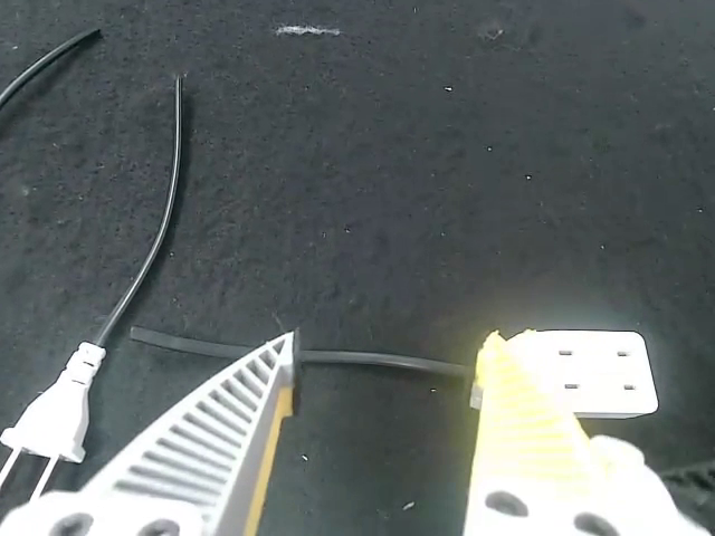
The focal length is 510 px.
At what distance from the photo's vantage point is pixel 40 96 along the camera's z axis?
23.5 cm

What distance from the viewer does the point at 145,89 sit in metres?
0.242

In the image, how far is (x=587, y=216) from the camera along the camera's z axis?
0.232 m

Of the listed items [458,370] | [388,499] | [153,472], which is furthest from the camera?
[458,370]

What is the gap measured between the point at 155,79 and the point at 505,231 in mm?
179

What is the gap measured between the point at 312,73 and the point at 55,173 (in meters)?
0.127

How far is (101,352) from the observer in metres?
0.183

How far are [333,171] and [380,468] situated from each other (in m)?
0.126

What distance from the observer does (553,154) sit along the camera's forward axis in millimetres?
246

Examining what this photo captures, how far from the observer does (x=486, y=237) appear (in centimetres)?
22.3

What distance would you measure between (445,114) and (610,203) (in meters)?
0.088

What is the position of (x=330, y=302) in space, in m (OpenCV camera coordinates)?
(-0.006, 0.017, 0.203)

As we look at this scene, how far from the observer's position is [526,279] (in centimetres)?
21.6

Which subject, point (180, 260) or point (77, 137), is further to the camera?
point (77, 137)

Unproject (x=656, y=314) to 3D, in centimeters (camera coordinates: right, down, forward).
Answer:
(13.0, 2.3, 21.3)

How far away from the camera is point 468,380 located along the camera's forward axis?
19.4cm

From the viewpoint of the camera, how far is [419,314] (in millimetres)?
204

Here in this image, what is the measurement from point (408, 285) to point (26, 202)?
0.529 feet

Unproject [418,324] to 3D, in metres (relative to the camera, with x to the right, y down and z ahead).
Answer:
(0.030, 0.026, 0.203)

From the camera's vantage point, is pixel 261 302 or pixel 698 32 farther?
pixel 698 32

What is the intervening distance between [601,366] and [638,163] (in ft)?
0.394

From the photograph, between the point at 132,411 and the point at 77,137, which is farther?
the point at 77,137

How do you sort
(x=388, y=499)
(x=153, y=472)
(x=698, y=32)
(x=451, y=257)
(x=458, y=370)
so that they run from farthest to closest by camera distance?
(x=698, y=32)
(x=451, y=257)
(x=458, y=370)
(x=388, y=499)
(x=153, y=472)
